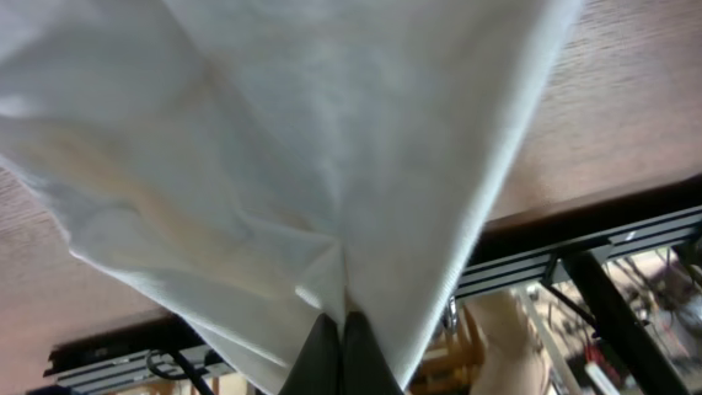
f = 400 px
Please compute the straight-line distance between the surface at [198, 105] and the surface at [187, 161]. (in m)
0.026 m
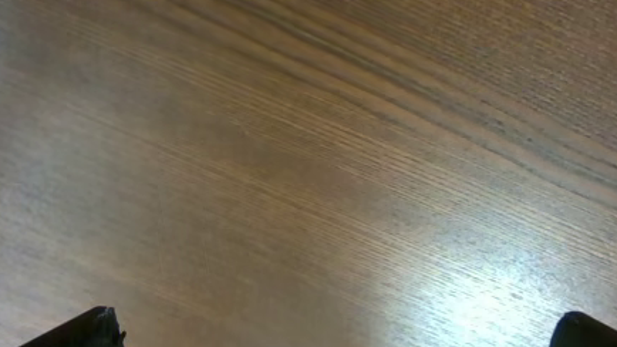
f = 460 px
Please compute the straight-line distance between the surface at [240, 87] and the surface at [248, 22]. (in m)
0.034 m
